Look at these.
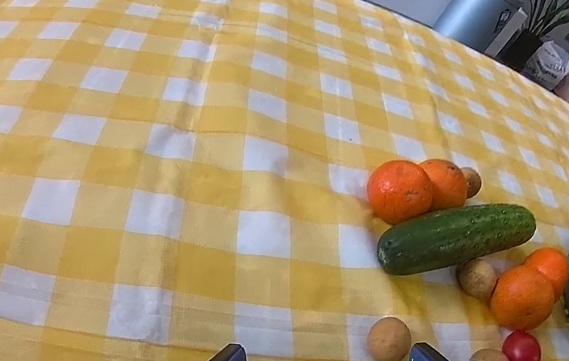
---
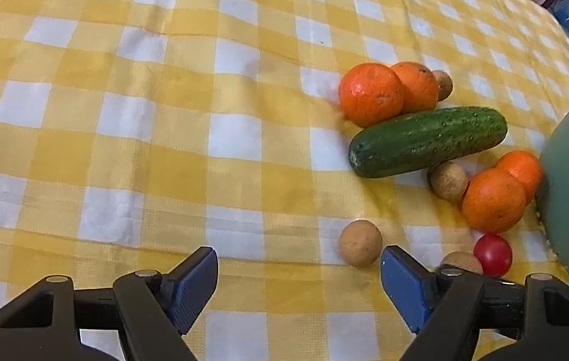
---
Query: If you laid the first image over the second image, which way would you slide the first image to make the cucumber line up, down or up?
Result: up
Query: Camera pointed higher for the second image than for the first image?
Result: no
